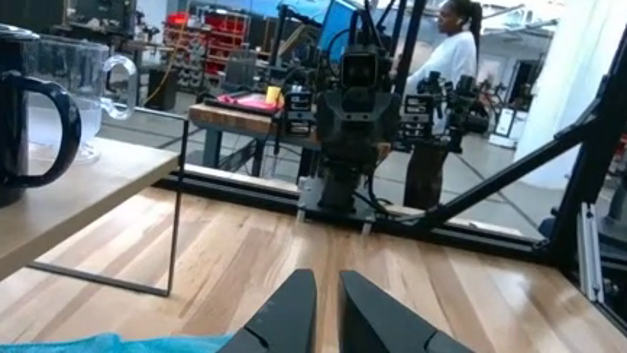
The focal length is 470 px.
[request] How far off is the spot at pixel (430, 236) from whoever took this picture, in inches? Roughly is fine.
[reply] ~30 inches
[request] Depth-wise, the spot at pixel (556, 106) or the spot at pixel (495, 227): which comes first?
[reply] the spot at pixel (495, 227)
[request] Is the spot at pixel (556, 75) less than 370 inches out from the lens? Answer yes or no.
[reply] yes
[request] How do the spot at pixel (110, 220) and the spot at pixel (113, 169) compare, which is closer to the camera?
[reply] the spot at pixel (113, 169)
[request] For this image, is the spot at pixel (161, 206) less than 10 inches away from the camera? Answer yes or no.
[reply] no
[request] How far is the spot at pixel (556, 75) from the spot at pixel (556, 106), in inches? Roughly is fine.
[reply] ~10 inches
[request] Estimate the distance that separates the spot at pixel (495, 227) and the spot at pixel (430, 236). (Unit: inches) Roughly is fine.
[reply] ~5 inches
